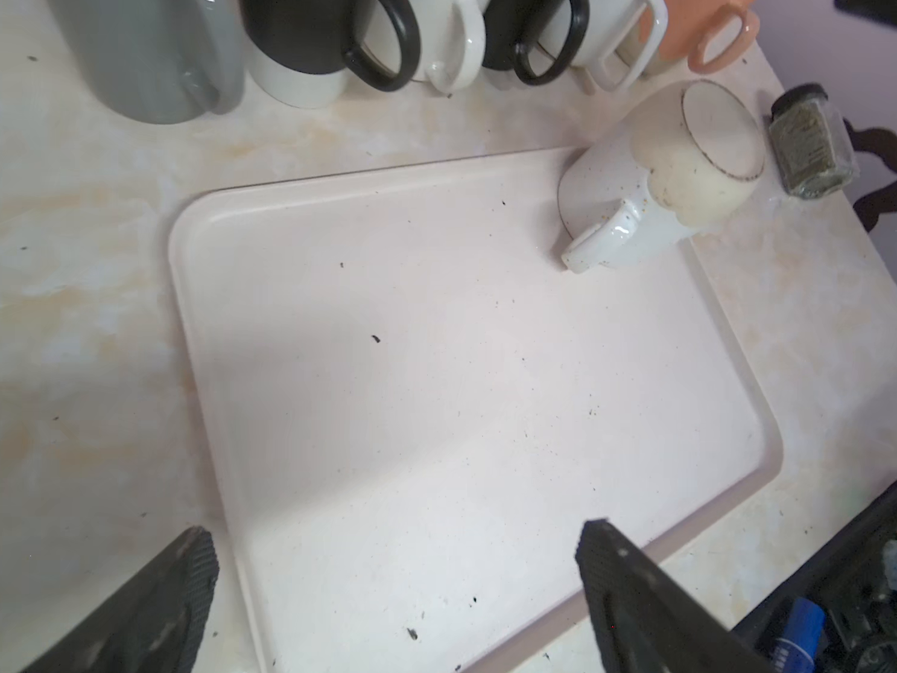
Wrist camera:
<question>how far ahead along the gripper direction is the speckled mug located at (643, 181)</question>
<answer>roughly 19.8cm</answer>
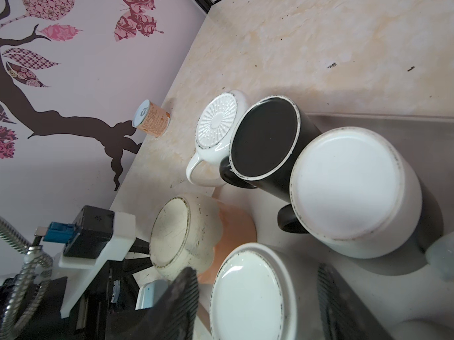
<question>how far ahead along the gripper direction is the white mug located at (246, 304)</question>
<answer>roughly 3.6cm</answer>
